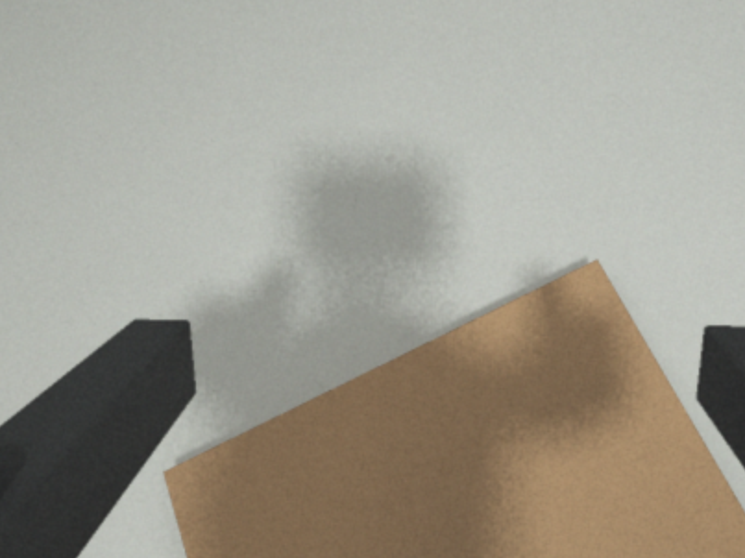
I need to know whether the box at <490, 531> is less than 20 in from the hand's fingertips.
yes
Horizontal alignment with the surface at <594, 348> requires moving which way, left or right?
right
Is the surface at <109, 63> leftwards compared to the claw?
yes
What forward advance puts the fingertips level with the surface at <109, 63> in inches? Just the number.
14
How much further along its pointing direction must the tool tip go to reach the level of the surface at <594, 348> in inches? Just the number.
7
